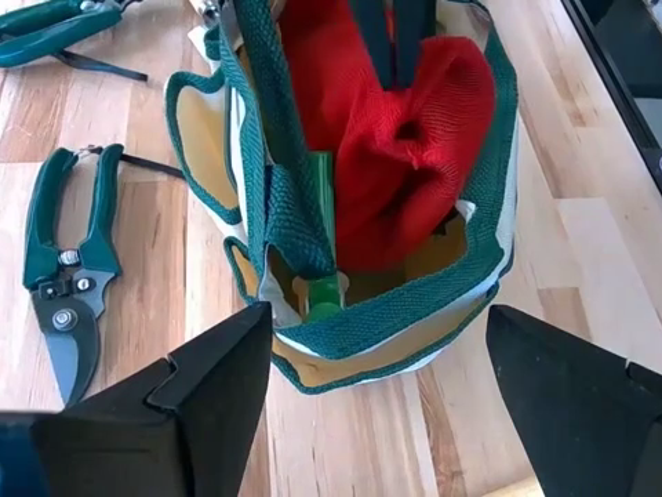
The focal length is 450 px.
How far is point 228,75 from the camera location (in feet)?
0.528

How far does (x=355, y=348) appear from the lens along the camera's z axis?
0.457 feet

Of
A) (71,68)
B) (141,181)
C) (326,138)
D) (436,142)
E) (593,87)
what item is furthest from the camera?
(593,87)

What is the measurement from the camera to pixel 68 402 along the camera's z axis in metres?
0.237

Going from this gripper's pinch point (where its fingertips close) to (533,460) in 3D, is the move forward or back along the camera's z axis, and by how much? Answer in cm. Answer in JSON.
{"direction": "back", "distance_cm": 2.3}

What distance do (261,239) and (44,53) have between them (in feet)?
1.020

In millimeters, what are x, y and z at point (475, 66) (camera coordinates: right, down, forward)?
(49, -62, 151)

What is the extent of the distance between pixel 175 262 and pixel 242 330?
210 millimetres

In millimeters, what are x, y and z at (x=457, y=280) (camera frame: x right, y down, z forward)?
(43, 11, 150)

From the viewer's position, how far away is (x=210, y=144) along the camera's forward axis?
7.72 inches

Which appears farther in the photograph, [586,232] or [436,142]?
[586,232]

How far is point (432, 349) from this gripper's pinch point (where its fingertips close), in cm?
7.0

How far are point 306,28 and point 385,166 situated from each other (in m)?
0.066

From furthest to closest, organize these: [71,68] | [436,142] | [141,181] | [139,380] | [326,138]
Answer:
[71,68] → [141,181] → [326,138] → [436,142] → [139,380]

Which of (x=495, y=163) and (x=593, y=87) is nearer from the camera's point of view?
(x=495, y=163)

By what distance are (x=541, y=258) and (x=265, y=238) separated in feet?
0.799

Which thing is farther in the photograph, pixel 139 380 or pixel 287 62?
pixel 287 62

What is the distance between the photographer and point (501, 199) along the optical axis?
171mm

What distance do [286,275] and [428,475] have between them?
167mm

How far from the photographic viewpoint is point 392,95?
151 millimetres

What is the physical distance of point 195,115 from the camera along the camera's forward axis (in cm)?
20.1

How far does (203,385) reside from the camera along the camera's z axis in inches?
2.63

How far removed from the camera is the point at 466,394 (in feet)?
0.864

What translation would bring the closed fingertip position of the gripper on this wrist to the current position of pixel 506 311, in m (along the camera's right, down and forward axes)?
(0.027, -0.006, -0.009)

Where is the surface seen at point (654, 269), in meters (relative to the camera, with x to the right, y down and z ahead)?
(0.235, 0.015, 0.316)

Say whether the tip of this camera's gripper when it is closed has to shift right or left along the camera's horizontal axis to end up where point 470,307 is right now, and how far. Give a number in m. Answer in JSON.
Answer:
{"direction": "right", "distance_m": 0.039}

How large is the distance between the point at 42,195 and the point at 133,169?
5.8 cm
